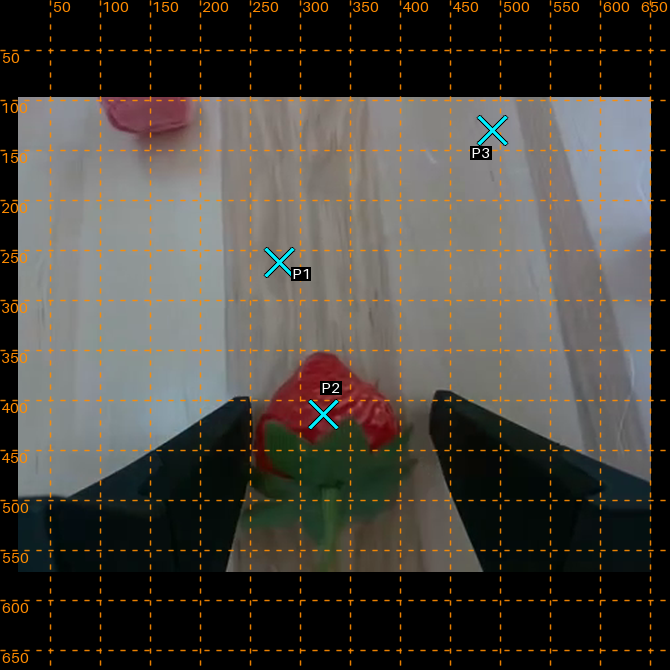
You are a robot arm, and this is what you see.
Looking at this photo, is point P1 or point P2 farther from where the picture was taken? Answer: Point P1
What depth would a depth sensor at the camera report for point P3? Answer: 135 millimetres
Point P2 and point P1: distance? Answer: 53 millimetres
